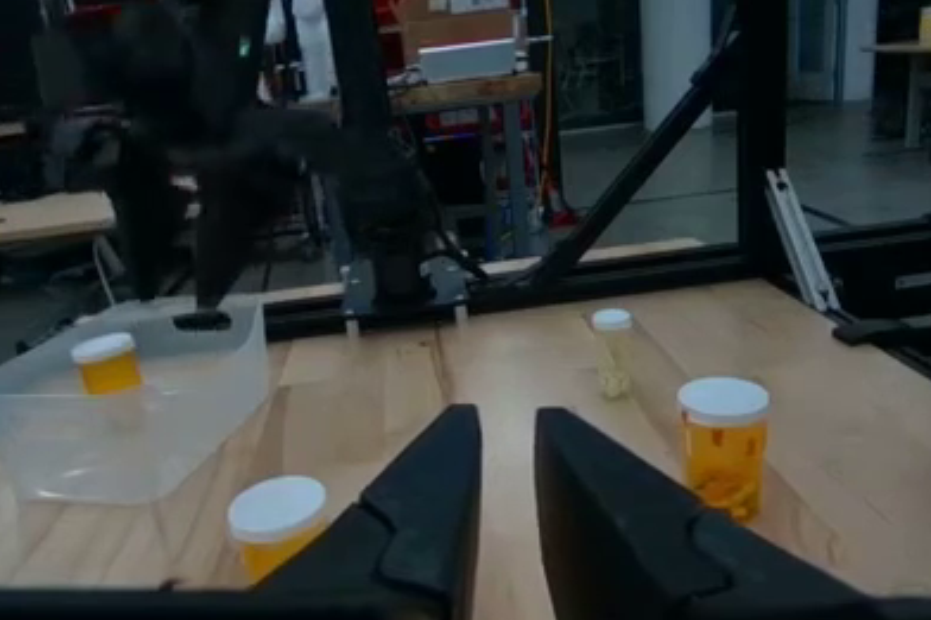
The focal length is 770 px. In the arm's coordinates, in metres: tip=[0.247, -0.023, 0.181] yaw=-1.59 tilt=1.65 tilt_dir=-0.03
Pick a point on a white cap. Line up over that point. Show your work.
White cap: at (279, 509)
Where the gripper would land: below the image
Error right in the image ≈ -0.100 m
Error up in the image ≈ 0.211 m
Image right, in the arm's axes = (cos(yaw), sin(yaw)) = (cos(-1.59), sin(-1.59)) = (-0.019, -1.000)
Image up, in the arm's axes = (-sin(yaw), cos(yaw)) = (1.000, -0.019)
Move = error right · image right + error up · image up = -0.100 · (-0.019, -1.000) + 0.211 · (1.000, -0.019) = (0.213, 0.096) m
Target = tip + move = (0.247, -0.023) + (0.213, 0.096) = (0.460, 0.073) m
Length of the move = √(0.213² + 0.096²) = 0.234 m
Already lined up (within 0.02 m)? 0.234 ≥ 0.02, so no
